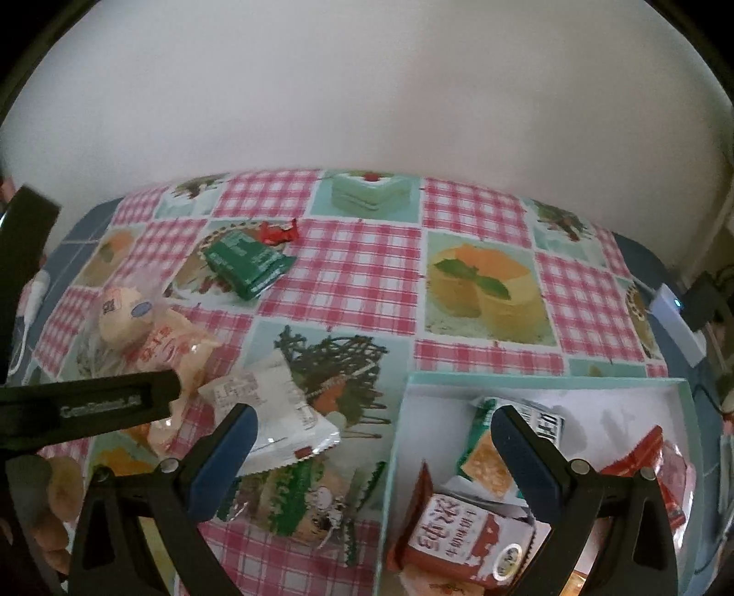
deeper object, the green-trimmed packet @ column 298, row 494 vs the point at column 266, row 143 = point at column 266, row 143
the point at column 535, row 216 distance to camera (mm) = 285
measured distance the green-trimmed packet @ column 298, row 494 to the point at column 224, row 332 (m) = 0.139
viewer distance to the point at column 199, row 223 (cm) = 28.4
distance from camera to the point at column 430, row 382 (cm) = 15.7
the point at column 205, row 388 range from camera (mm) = 155
